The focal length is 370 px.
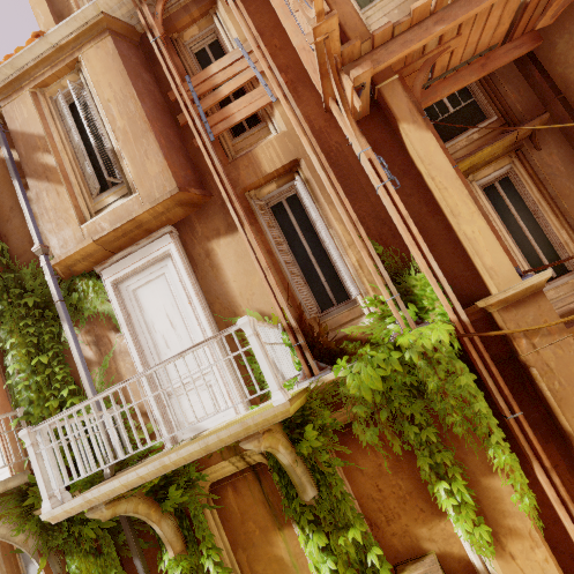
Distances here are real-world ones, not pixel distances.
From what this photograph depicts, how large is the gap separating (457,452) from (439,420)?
1.58 feet

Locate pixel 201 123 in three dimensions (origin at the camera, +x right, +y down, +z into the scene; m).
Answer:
(-1.61, -3.05, 7.10)

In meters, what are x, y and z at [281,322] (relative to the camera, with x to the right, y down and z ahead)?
(-0.10, 0.63, 6.34)

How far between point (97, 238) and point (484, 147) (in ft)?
24.6

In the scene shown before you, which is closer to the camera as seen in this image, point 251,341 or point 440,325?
point 251,341

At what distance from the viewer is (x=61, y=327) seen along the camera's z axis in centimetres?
717

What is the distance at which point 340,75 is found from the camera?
574 cm

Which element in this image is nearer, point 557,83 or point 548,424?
point 548,424

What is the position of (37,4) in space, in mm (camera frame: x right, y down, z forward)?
(-5273, -5946, 8100)

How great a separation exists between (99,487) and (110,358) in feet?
9.53

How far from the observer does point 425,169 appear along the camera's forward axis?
5.96 metres

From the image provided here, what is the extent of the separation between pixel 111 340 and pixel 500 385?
6.62m

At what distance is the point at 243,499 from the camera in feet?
19.6

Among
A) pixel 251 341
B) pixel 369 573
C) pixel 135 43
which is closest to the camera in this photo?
pixel 251 341

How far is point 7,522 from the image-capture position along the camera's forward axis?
19.1 feet

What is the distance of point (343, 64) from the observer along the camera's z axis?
5.83 meters

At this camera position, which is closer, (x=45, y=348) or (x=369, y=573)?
(x=369, y=573)

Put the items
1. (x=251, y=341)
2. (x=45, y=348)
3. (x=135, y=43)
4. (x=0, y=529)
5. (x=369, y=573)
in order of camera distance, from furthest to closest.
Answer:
(x=135, y=43)
(x=45, y=348)
(x=0, y=529)
(x=369, y=573)
(x=251, y=341)

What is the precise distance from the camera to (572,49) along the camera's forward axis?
267 inches

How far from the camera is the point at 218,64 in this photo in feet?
24.0

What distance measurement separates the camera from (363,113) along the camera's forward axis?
6.51m

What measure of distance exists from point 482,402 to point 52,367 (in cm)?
738

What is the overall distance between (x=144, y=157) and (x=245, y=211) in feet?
6.66
